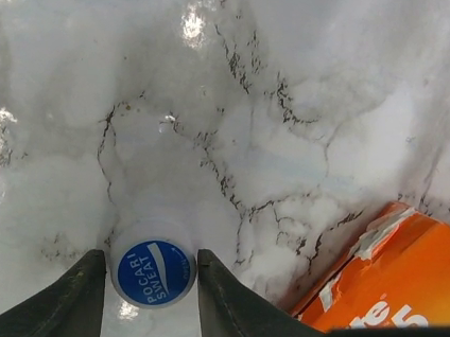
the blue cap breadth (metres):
0.024
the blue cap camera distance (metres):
0.134
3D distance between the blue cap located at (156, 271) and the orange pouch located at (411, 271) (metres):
0.086
